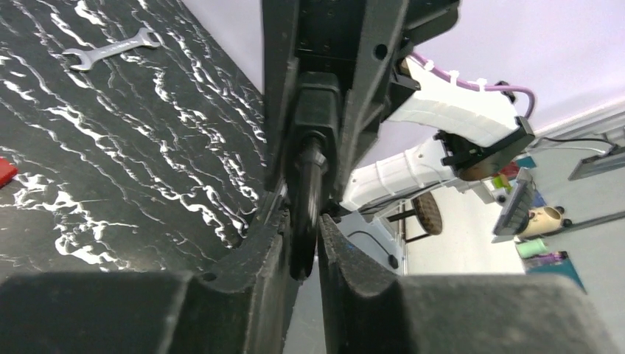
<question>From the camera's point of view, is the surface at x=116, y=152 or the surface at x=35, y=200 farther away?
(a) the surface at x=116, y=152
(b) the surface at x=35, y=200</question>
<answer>(a) the surface at x=116, y=152</answer>
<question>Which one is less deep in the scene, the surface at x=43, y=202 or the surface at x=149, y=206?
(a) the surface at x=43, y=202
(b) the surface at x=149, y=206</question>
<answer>(a) the surface at x=43, y=202</answer>
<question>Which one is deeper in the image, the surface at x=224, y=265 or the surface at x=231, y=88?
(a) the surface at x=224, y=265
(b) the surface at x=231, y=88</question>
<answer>(b) the surface at x=231, y=88</answer>
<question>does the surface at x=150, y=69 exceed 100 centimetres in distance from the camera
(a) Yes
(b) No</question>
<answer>(b) No</answer>
